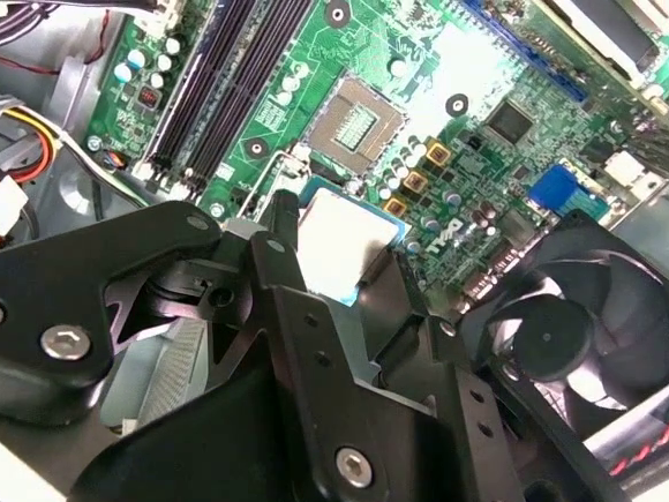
How wide must the gripper open to fit around the processor socket at (x=356, y=121)? (Unit: cm)
Answer: 3.9
Which one is more in the foreground, the processor socket at (x=356, y=121) or the cpu at (x=345, y=237)?
Answer: cpu
What depth does the camera see the black fan at (x=573, y=335) at? (Unit: cm)
Answer: 18.0
